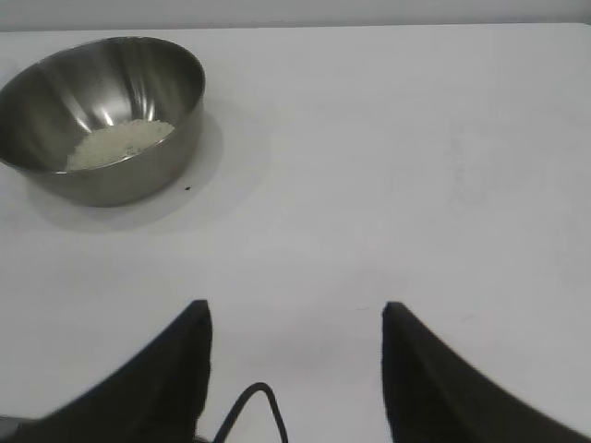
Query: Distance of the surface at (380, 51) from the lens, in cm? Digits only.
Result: 58.4
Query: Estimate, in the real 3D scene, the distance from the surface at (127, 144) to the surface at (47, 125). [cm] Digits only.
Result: 7.2
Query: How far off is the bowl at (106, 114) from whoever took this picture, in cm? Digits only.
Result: 48.6
